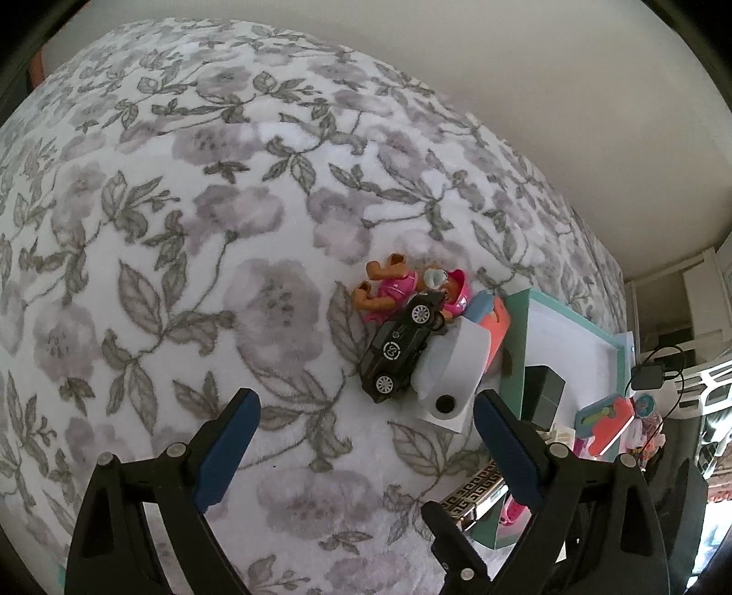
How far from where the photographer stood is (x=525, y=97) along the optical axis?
0.911ft

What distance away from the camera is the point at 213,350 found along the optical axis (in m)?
0.149

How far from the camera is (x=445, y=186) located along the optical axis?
0.240 m

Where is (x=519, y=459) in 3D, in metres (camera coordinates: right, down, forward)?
(0.048, 0.045, 0.070)

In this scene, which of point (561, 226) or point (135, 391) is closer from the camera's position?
point (135, 391)

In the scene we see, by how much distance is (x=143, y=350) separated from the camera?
0.430 feet

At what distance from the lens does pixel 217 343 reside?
151mm

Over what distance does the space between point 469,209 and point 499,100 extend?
25.5cm

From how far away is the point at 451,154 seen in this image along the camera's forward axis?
26.7 centimetres

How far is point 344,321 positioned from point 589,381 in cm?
33.7

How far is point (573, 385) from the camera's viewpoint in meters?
0.261

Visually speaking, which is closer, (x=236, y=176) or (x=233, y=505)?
(x=233, y=505)

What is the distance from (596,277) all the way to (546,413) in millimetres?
317

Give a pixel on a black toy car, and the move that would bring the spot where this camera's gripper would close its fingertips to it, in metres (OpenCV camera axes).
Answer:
(396, 350), offset (0.018, -0.015, 0.023)

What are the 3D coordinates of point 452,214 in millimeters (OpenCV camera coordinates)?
(81, -93, 240)

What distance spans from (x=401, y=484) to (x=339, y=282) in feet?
0.486

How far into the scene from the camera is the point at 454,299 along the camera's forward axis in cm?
17.9

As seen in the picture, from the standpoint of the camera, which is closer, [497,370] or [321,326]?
[321,326]
